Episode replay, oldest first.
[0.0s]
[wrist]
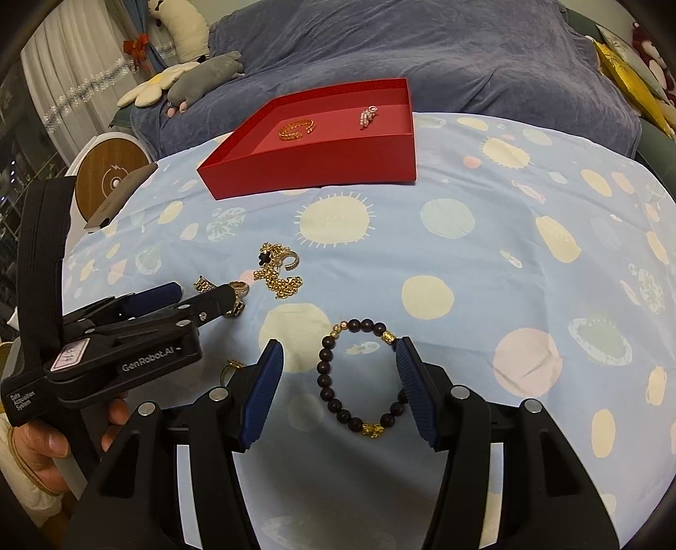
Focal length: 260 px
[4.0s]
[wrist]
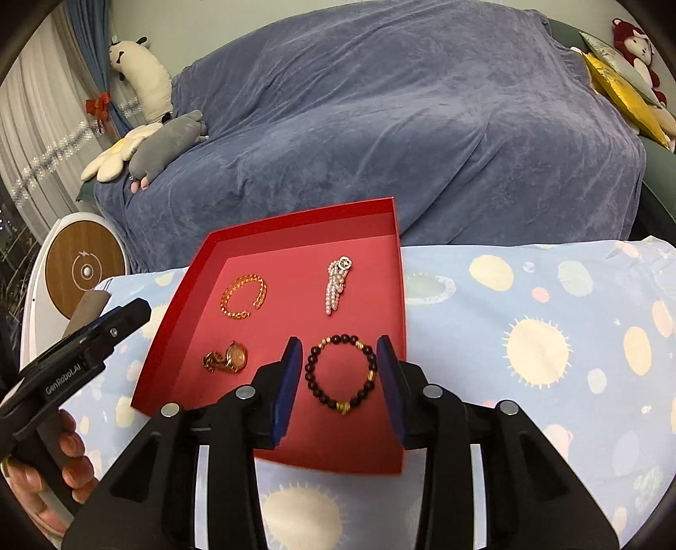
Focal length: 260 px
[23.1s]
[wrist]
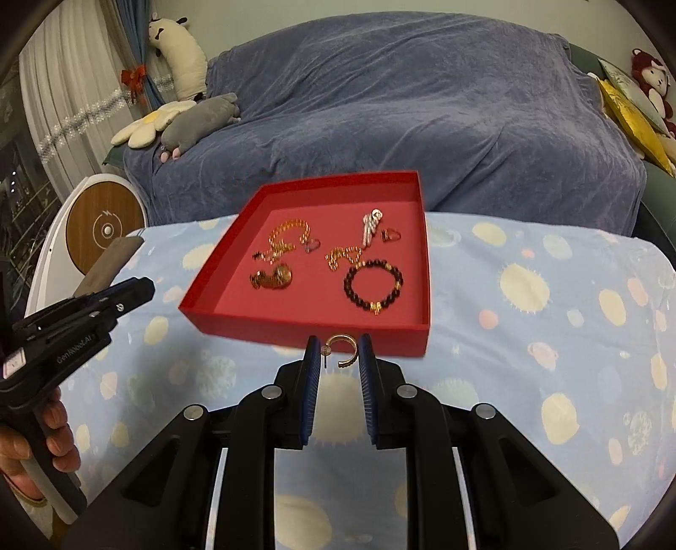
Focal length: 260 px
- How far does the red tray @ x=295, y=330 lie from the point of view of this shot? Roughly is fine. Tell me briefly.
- It's roughly 8 in from the lens.
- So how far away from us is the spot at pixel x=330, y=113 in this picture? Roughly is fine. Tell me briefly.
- It's roughly 32 in from the lens.
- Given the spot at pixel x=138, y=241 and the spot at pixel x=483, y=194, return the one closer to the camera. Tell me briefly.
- The spot at pixel x=138, y=241 is the nearer one.
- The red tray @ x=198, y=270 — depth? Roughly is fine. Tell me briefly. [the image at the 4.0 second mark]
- I'd estimate 11 in.
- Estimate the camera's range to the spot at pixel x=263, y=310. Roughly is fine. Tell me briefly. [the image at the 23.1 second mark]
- 11 in.
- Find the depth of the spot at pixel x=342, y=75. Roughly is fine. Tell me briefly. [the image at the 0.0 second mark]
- I'd estimate 25 in.
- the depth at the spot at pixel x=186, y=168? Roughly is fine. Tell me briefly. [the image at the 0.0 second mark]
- Approximately 15 in.
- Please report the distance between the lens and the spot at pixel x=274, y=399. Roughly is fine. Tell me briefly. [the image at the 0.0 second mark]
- Depth: 6 in.
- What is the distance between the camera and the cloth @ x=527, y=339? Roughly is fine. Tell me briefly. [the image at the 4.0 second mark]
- 7 in, roughly.
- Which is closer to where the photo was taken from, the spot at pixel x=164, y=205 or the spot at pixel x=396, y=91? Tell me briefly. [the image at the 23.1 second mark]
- The spot at pixel x=396, y=91 is in front.
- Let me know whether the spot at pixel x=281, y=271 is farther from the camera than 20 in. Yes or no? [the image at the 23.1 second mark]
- No.
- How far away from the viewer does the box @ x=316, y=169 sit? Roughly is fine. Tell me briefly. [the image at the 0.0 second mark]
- About 9 in from the camera.
